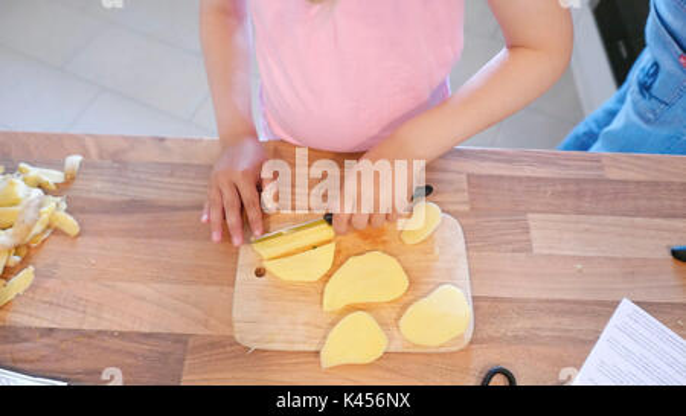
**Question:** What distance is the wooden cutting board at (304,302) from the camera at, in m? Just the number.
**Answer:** 0.572

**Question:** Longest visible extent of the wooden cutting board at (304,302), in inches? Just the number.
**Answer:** 9.4

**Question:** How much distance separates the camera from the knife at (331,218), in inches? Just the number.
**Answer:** 23.6

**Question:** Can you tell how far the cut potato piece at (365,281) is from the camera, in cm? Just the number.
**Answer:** 57.8

